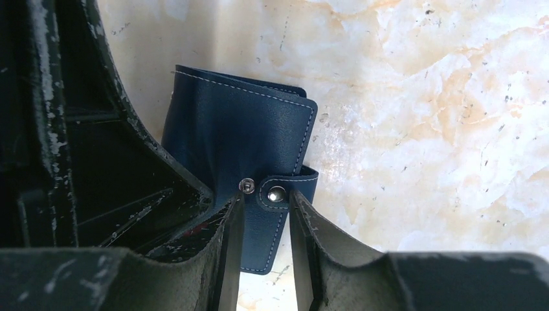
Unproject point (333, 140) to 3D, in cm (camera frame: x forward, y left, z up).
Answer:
(16.9, -3.5, 1.0)

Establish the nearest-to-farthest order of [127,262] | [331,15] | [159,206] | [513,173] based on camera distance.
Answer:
[127,262]
[159,206]
[331,15]
[513,173]

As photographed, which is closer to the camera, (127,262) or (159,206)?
(127,262)

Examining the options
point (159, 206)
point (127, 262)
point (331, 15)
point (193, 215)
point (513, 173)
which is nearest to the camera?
point (127, 262)

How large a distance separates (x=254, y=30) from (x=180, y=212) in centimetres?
10.4

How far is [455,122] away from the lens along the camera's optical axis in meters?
0.171

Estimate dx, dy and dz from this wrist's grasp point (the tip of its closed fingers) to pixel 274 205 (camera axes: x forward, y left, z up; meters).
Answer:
(0.000, -0.004, -0.005)

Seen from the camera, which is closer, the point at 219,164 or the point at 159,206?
the point at 159,206

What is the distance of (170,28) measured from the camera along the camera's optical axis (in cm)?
15.0

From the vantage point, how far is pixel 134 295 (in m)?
0.036

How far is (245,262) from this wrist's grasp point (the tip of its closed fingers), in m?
0.043

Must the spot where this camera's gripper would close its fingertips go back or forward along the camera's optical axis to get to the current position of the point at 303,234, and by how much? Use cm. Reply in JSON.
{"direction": "back", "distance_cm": 6.0}

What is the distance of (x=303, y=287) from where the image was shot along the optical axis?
90mm

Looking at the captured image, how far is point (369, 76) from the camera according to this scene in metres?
0.162

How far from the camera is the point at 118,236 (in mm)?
92

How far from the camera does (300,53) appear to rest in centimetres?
15.7

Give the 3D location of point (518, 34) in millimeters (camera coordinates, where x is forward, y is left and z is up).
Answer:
(163, -143, 72)

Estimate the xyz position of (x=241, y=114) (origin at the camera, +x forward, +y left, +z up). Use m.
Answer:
(0.138, 0.016, 0.021)

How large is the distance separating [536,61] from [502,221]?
103mm

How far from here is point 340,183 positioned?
6.87 inches

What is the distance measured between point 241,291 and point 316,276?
0.139 metres

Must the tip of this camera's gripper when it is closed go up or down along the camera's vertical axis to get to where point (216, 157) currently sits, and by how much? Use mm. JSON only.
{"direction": "up", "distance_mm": 20}

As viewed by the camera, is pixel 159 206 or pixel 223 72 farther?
pixel 223 72

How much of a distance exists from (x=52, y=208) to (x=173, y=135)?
80 millimetres

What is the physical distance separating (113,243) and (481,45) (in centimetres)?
21.1

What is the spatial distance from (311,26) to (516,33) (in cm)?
12.2

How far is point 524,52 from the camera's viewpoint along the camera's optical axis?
16.5cm
